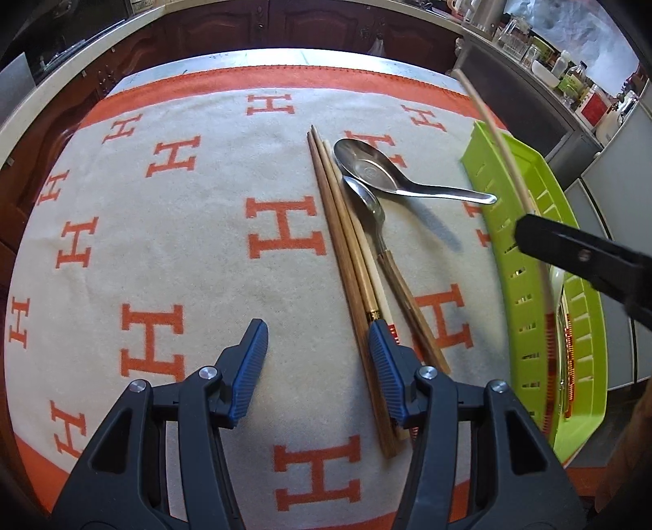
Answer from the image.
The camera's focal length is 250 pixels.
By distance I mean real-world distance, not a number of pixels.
Question: How far apart, point to point, are point (396, 462) and point (300, 254)?
Answer: Best guess: 13.7 cm.

Question: Guess how far point (448, 125) is from the lens.
Answer: Estimated at 24.6 cm.

Question: Guess how far point (341, 347) is from the lens.
Answer: Roughly 12.8 cm.

Question: Point (130, 126) vs point (439, 374): is the first one farther from the camera? Yes or no?
Answer: yes

Question: What's the distance to point (280, 114) from the camera position?
Answer: Close to 20.8 cm.

Question: How far is point (300, 254) from me, looking through this camera?
Answer: Close to 14.8 cm.

Question: What distance is there between point (280, 114) and point (439, 374)?
Answer: Around 23.4 cm, point to point.

